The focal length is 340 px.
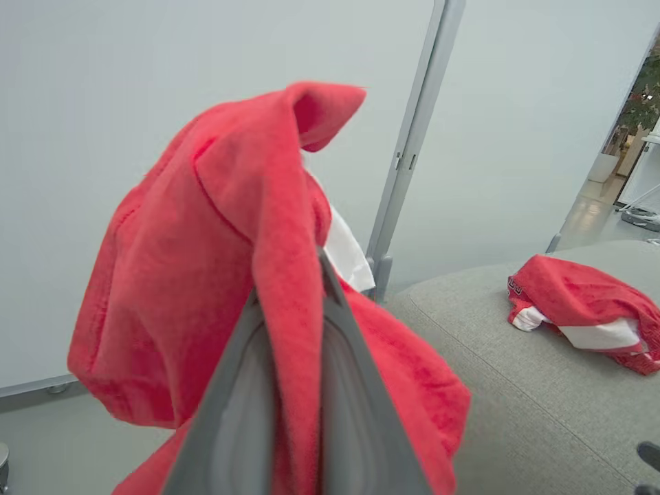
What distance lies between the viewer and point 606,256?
0.806m

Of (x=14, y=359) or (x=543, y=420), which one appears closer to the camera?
(x=543, y=420)

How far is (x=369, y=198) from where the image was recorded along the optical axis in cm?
76.2

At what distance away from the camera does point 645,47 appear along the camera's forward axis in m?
1.116

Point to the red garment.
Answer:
(231, 262)

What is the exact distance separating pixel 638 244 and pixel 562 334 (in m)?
0.710

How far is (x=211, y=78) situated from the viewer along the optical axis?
17.95 inches

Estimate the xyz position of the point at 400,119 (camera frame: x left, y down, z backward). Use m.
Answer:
(-0.146, -0.268, -0.708)

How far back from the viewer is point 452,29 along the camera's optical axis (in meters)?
0.669

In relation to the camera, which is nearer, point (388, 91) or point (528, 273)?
point (528, 273)

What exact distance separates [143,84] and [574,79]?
113.0cm

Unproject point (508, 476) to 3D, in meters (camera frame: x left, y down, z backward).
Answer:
(-0.196, 0.253, -0.393)

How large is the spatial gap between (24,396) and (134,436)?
228 millimetres

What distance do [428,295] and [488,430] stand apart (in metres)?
0.198

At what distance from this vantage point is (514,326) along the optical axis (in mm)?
488

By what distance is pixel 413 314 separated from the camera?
530 mm

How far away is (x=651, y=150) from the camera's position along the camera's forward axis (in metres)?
3.276

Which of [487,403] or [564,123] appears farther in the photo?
[564,123]
